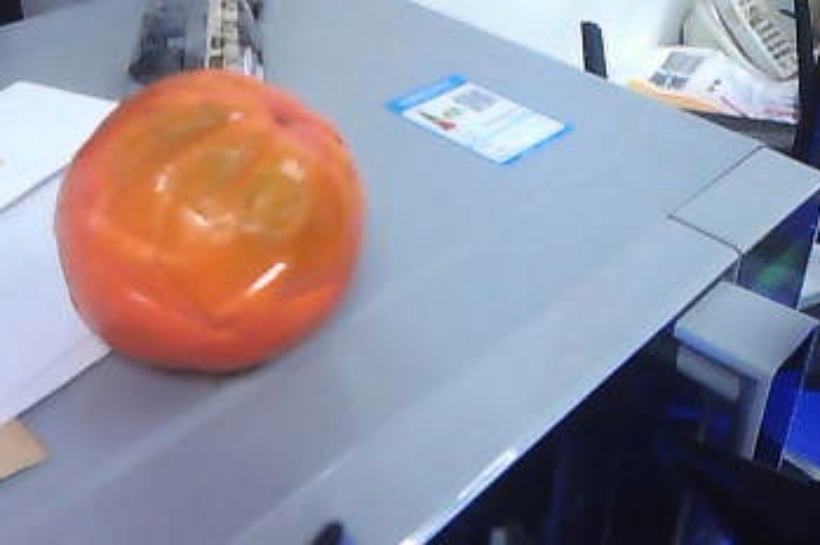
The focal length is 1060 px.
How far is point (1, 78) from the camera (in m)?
0.411
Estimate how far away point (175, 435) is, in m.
0.262
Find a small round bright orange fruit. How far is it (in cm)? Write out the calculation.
Pixel: (207, 224)
Edges: (57, 220), (360, 220)
Apparent span = 360 - 57 = 303 px
Actual span: about 7.3 cm
Depth = focal length * actual span / apparent span = 1060 * 7.3 / 303 = 25.5 cm
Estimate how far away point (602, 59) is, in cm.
62.3
